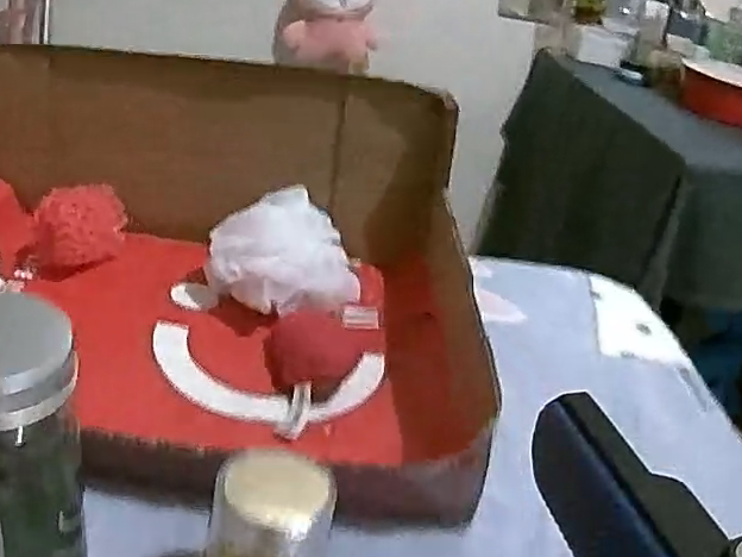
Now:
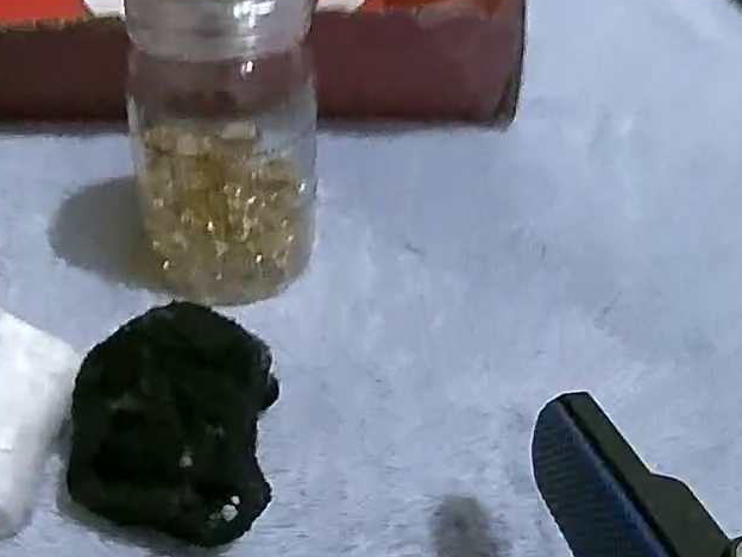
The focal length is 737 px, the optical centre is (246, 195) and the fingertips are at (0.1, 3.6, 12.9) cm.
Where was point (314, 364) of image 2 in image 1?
out of view
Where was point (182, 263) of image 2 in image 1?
out of view
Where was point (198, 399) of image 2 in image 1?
out of view
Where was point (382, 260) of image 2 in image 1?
out of view
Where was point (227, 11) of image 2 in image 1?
[284, 528]
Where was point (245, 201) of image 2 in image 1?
out of view
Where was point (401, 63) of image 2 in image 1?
[392, 493]
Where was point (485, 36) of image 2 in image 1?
[457, 481]
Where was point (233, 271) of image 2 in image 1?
out of view
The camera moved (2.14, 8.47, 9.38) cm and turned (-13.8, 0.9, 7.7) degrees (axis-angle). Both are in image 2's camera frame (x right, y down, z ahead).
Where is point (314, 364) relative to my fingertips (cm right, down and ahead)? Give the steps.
Same point in image 1: out of view, so can't triangulate
Depth ≈ 15.9 cm
Right of the camera = (x - centre x) * depth / focal length = (314 - 246) * 15.9 / 737 = 1.5 cm
Down from the camera = (y - centre y) * depth / focal length = (364 - 195) * 15.9 / 737 = 3.6 cm
From the fingertips = (right, down, depth) - fingertips = (1.5, 3.6, 15.9) - (0.1, 3.6, 12.9) = (1.4, 0.0, 3.0) cm
Is that point where the fingertips would close? no
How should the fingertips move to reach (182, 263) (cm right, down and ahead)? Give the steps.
Same point in image 1: out of view, so can't triangulate
Depth ≈ 17.5 cm
Right of the camera = (x - centre x) * depth / focal length = (182 - 246) * 17.5 / 737 = -1.5 cm
Down from the camera = (y - centre y) * depth / focal length = (263 - 195) * 17.5 / 737 = 1.6 cm
From the fingertips = (right, down, depth) - fingertips = (-1.5, 1.6, 17.5) - (0.1, 3.6, 12.9) = (-1.6, -2.0, 4.6) cm
Is that point where the fingertips would close? no
